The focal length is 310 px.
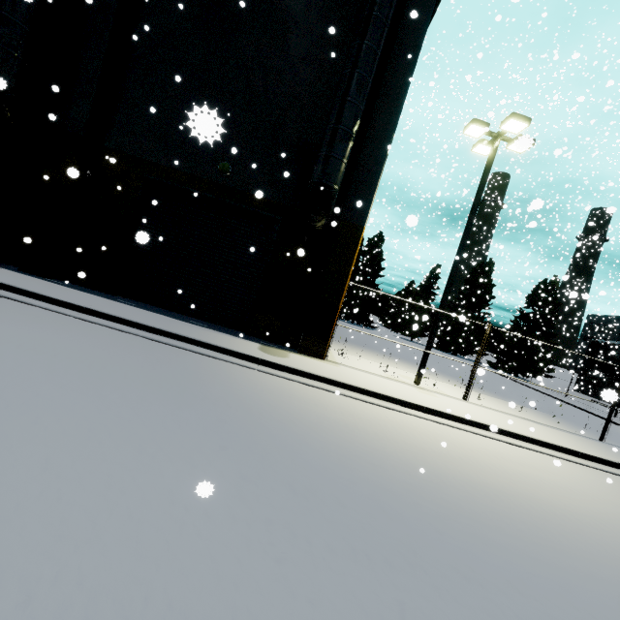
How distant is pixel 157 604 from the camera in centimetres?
220

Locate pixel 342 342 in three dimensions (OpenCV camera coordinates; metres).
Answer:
(2.01, 2.01, 19.20)

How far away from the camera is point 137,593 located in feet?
7.31

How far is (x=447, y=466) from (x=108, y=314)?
9070 millimetres

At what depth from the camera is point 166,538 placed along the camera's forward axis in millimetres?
2721

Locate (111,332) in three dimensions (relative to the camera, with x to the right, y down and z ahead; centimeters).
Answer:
(-503, 58, 787)

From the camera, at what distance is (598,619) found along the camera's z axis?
3.32m

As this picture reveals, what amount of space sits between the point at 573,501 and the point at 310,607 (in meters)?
6.61

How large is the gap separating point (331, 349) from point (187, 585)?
13.1 meters

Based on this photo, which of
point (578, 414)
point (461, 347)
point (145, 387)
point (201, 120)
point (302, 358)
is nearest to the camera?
point (201, 120)

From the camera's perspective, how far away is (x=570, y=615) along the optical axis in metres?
3.24

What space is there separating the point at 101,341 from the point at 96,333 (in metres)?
0.60

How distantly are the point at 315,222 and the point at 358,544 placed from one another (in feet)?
27.2

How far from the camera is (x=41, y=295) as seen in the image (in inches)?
333

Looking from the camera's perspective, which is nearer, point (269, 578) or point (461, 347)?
point (269, 578)

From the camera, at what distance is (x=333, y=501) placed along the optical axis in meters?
3.91

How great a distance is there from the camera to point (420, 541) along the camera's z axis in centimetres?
367

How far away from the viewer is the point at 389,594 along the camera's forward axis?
2846 mm

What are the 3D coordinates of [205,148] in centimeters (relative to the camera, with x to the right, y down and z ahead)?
(-370, -573, 1102)

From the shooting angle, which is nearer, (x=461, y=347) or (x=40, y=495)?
(x=40, y=495)

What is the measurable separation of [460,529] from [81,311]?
9817 mm

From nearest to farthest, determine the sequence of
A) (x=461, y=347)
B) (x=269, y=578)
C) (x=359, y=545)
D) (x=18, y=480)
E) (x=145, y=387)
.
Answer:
(x=269, y=578), (x=18, y=480), (x=359, y=545), (x=145, y=387), (x=461, y=347)

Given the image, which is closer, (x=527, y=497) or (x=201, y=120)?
(x=201, y=120)
